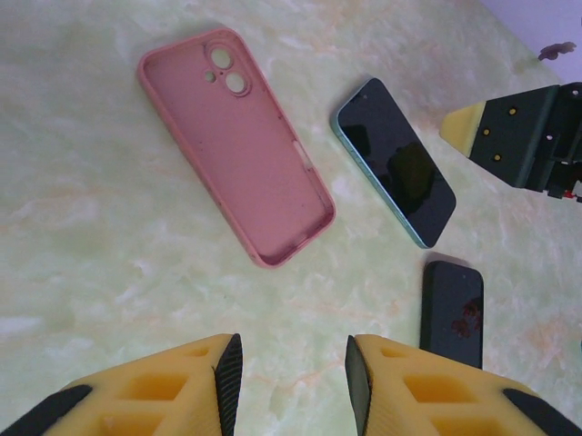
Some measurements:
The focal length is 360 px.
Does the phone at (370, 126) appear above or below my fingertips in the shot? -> above
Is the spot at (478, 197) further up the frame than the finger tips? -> yes
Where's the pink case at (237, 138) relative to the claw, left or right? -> left
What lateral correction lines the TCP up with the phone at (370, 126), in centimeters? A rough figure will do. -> right: 6
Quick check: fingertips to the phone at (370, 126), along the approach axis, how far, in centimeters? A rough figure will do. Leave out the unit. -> 22
